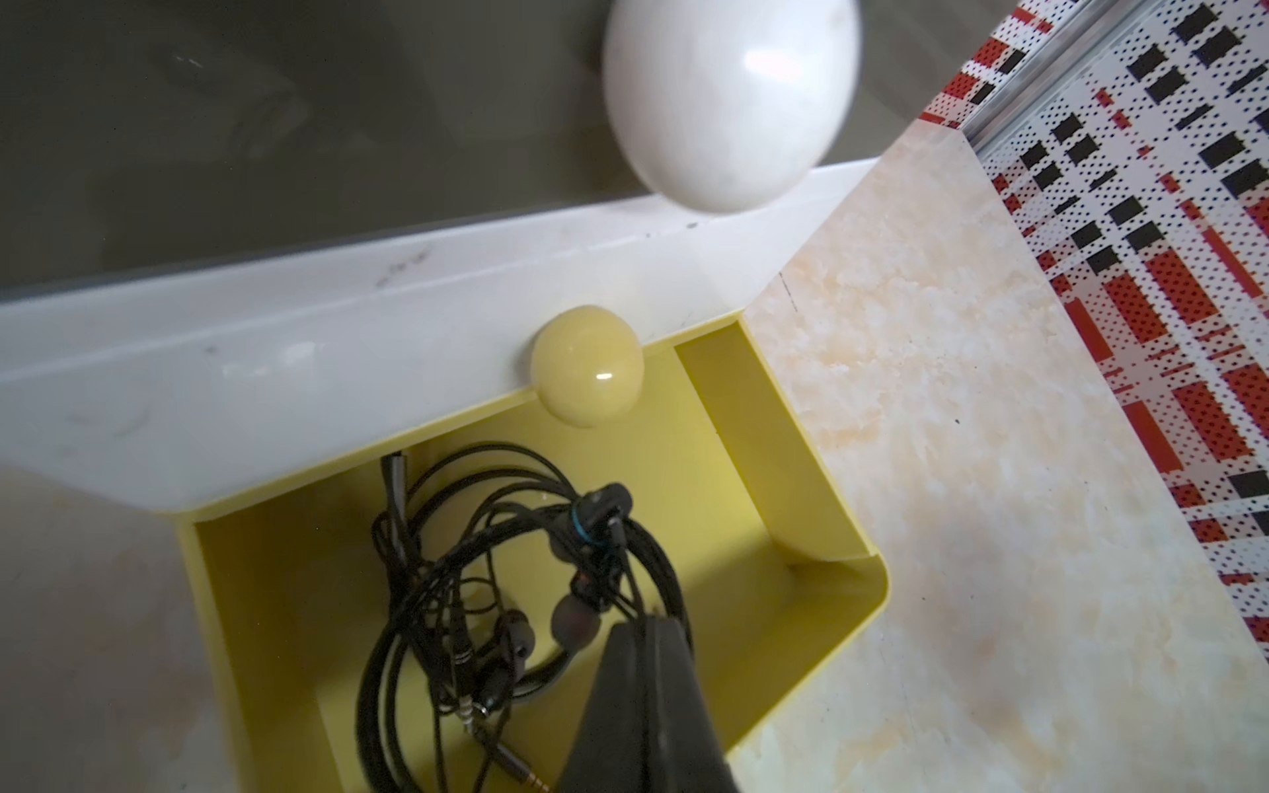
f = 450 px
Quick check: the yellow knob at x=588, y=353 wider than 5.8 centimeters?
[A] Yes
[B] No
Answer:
[B]
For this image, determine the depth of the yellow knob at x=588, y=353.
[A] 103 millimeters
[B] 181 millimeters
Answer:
[A]
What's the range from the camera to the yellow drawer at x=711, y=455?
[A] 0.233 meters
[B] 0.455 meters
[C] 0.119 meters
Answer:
[A]
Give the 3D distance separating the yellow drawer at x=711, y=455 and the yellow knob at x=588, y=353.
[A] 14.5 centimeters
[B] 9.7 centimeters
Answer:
[A]
